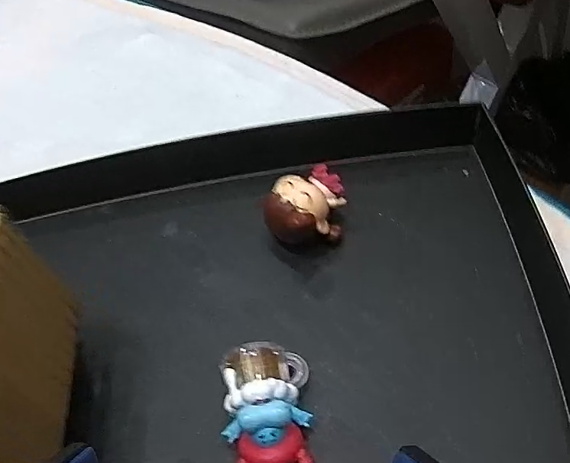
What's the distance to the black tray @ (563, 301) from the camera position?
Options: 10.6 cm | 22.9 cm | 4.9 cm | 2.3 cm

22.9 cm

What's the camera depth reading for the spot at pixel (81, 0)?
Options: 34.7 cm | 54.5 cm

54.5 cm

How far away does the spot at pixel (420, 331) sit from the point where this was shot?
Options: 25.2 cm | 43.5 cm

25.2 cm

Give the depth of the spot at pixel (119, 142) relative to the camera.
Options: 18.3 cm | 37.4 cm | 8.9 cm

37.4 cm

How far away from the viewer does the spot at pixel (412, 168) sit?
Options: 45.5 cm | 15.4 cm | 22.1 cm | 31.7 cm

31.7 cm

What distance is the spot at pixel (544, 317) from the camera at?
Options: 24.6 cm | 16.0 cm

24.6 cm

